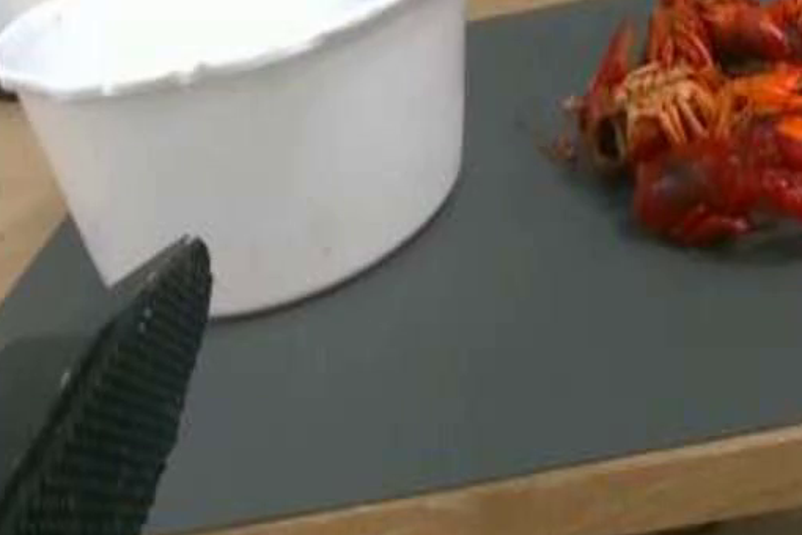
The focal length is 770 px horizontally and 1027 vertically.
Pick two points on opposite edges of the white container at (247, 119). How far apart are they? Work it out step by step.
True size ≈ 17.9 cm
Edge pixels: (60, 182), (463, 48)
Size in pixels = √((463 - 60)² + (182 - 48)²) = 425 px
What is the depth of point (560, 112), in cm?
46.1
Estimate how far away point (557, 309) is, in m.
0.311
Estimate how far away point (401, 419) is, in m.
0.275
